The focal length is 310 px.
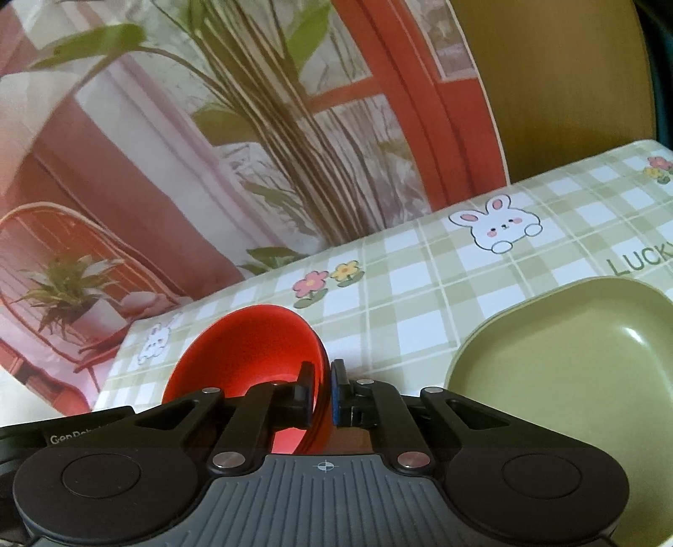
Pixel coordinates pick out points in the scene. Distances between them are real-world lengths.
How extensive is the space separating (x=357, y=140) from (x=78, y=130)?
341 millimetres

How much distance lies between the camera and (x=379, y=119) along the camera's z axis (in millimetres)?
292

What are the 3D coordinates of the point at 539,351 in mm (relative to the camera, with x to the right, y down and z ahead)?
(133, 35, 156)

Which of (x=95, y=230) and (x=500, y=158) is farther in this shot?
(x=95, y=230)

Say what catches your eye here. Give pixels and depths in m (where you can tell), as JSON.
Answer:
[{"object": "word LUCKY", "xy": [641, 261]}, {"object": "red bowls", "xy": [248, 349], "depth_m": 0.194}, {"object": "green plate", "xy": [567, 370], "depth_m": 0.141}]

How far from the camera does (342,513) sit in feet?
0.138

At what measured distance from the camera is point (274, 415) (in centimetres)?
8.8

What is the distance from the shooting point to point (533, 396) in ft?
0.479

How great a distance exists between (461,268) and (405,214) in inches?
5.95

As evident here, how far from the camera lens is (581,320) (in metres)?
0.145

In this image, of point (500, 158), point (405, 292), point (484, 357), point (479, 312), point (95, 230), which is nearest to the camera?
point (484, 357)

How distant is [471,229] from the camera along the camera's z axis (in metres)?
0.281

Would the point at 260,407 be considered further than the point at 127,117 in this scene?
No

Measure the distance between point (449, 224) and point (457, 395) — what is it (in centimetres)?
26.0

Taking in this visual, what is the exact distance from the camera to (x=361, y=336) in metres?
0.257

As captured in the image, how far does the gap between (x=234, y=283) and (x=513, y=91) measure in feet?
1.564

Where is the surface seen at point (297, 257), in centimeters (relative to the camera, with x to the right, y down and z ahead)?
(-3.4, -5.1, 44.8)

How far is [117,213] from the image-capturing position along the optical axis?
0.361m
